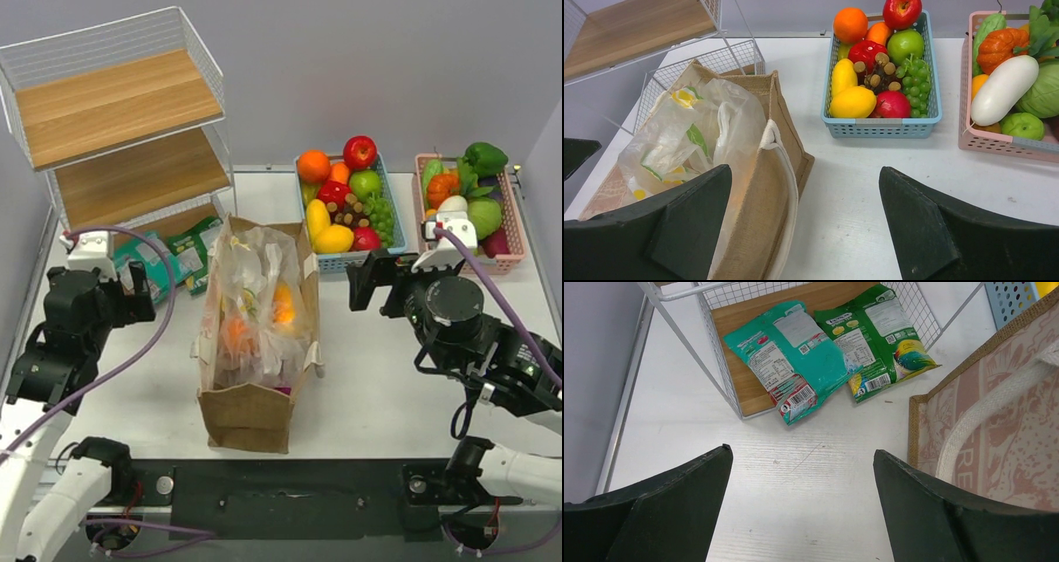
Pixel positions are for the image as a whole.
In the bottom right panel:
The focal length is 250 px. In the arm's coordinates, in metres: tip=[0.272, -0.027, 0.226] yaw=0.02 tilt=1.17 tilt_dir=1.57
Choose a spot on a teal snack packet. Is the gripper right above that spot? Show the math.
Teal snack packet: pixel (790, 357)
Spot straight below the gripper: (800, 480)
Error right in the picture ~ -0.018 m
Error up in the picture ~ 0.165 m
Picture right, in the arm's axes = (cos(yaw), sin(yaw)) = (cos(0.02), sin(0.02)) = (1.000, 0.020)
Picture up, in the arm's axes = (-sin(yaw), cos(yaw)) = (-0.020, 1.000)
Move = error right * picture right + error up * picture up = -0.018 * (1.000, 0.020) + 0.165 * (-0.020, 1.000) = (-0.021, 0.165) m
New position = tip + move = (0.272, -0.027) + (-0.021, 0.165) = (0.251, 0.138) m
Distance to move = sqrt((-0.021)**2 + 0.165**2) = 0.166 m
Lined up (within 0.02 m)? 0.166 >= 0.02, so no
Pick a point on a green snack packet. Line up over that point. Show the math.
Green snack packet: pixel (876, 336)
Spot straight below the gripper: (800, 480)
Error right in the picture ~ 0.108 m
Error up in the picture ~ 0.206 m
Picture right, in the arm's axes = (cos(yaw), sin(yaw)) = (cos(0.02), sin(0.02)) = (1.000, 0.020)
Picture up, in the arm's axes = (-sin(yaw), cos(yaw)) = (-0.020, 1.000)
Move = error right * picture right + error up * picture up = 0.108 * (1.000, 0.020) + 0.206 * (-0.020, 1.000) = (0.104, 0.208) m
New position = tip + move = (0.272, -0.027) + (0.104, 0.208) = (0.376, 0.181) m
Distance to move = sqrt(0.104**2 + 0.208**2) = 0.233 m
Lined up before the move (within 0.02 m)? 0.233 >= 0.02, so no
